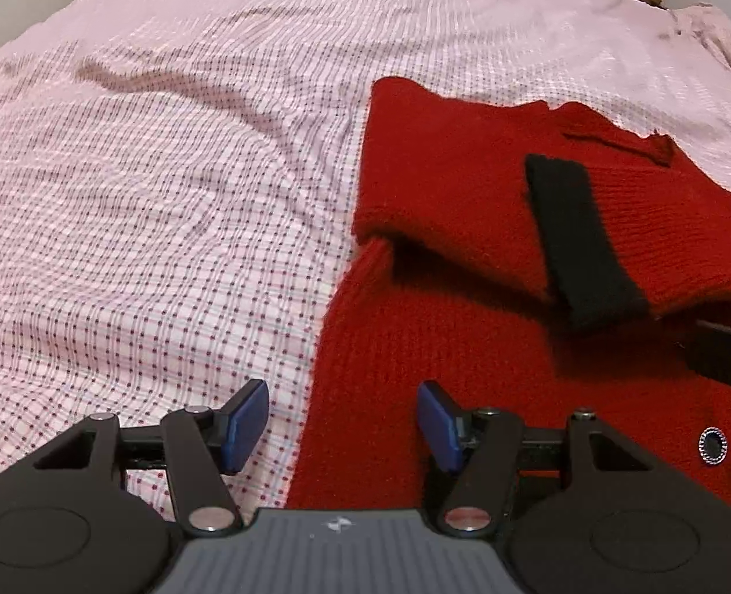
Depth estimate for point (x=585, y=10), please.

around 0.678 meters

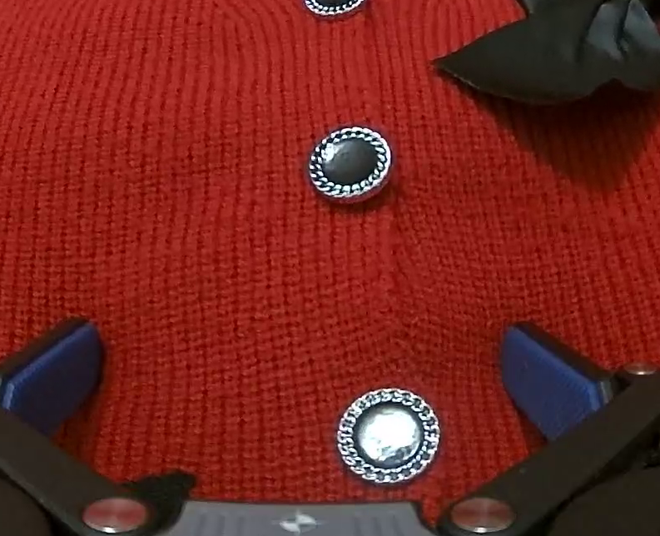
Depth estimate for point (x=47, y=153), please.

around 0.161 meters

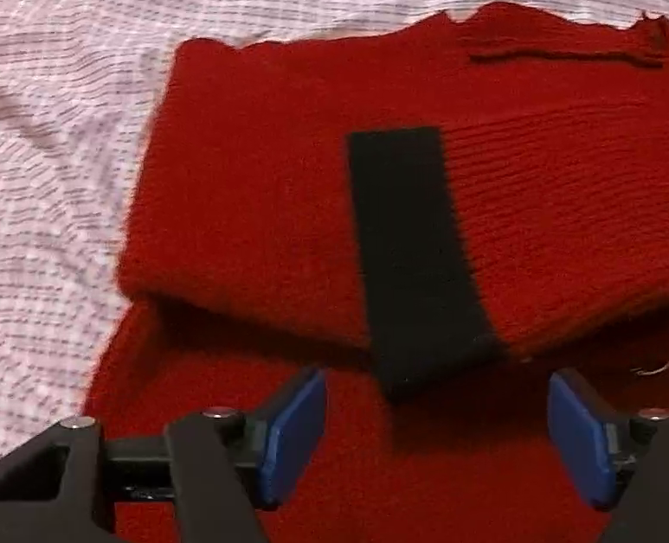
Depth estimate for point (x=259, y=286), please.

around 0.232 meters

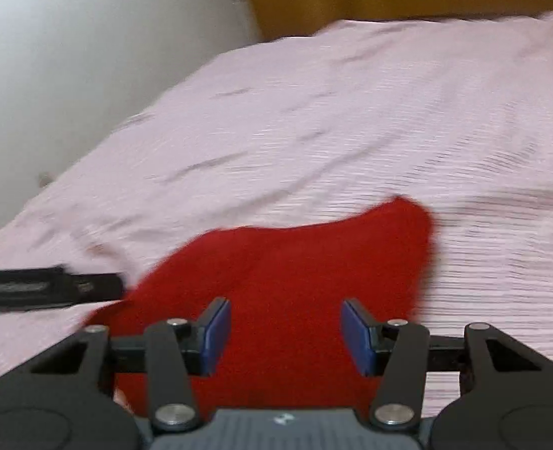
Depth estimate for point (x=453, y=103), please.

around 0.540 meters

